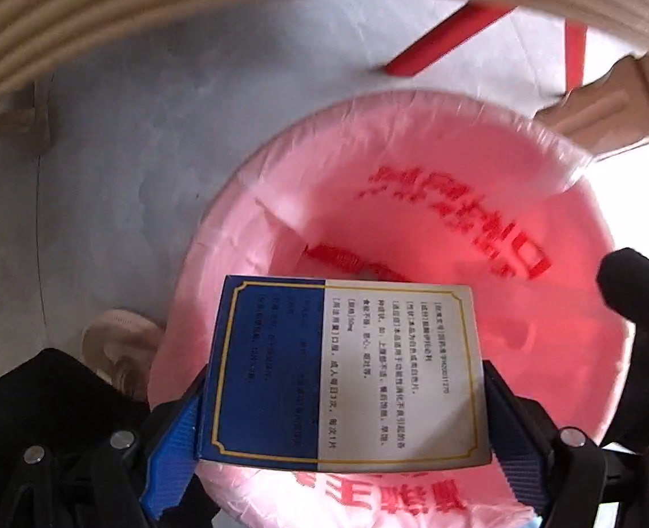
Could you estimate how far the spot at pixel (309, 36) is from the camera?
424 millimeters
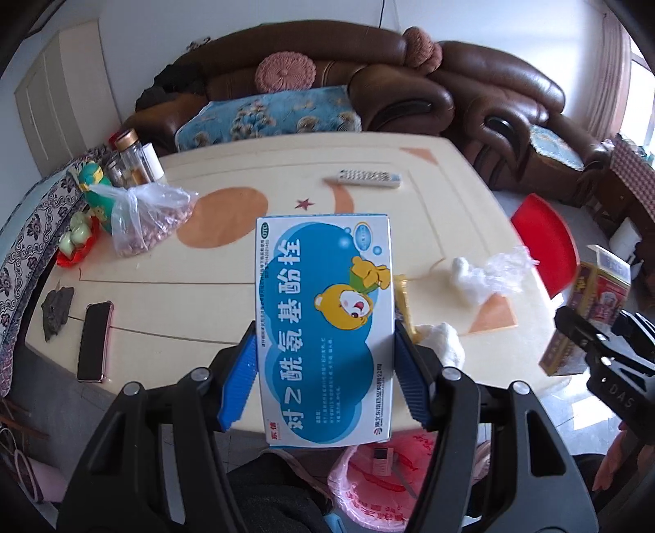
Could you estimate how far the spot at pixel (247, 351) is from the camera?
94 millimeters
